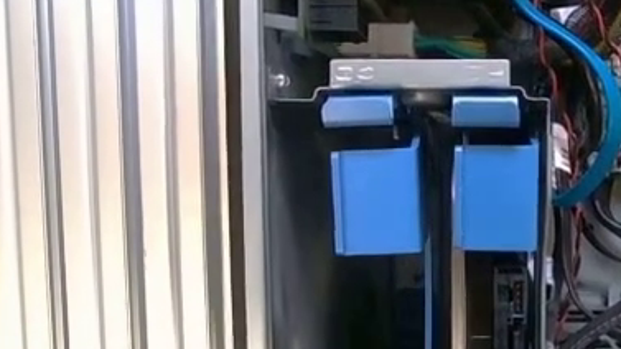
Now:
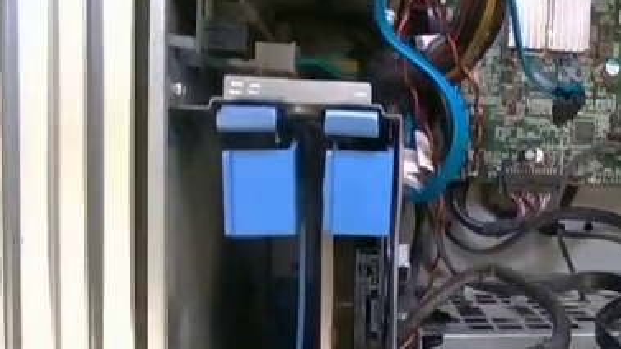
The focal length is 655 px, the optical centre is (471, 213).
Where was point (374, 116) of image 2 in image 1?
[514, 100]
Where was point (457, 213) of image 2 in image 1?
[600, 216]
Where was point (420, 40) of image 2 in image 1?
[557, 13]
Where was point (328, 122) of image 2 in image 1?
[457, 111]
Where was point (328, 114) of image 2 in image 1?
[456, 101]
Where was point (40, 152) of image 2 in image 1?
[156, 161]
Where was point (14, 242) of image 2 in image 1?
[134, 256]
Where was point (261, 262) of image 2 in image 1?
[381, 274]
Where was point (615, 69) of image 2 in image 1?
out of view
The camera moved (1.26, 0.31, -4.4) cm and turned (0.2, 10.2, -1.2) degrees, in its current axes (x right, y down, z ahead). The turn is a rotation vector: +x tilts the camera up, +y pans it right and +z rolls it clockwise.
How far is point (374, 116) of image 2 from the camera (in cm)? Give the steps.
Match in image 1: (514, 100)
Lens distortion: small
With the camera's turn undone = (514, 100) rotated by (-0.2, -10.2, 1.2) degrees = (399, 102)
Parallax in x = 399 − 374 = 25 px
Pixels from centre = 399 − 471 = -72 px
Depth = (focal length × move right − pixels from centre × move ahead) ÷ parallax = (655 × 1.26 − (-72) × (-4.4)) ÷ 25 = (825.3 − 316.8) ÷ 25 = 508.5 ÷ 25 = 20.3 cm
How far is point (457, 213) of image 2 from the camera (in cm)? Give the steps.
Match in image 1: (600, 216)
Lens distortion: small
With the camera's turn undone = (600, 216) rotated by (-0.2, -10.2, 1.2) degrees = (482, 220)
Parallax in x = 482 − 457 = 25 px
Pixels from centre = 482 − 471 = 11 px
Depth = (focal length × move right − pixels from centre × move ahead) ÷ parallax = (655 × 1.26 − 11 × (-4.4)) ÷ 25 = (825.3 − (-48.4)) ÷ 25 = 873.7 ÷ 25 = 34.9 cm
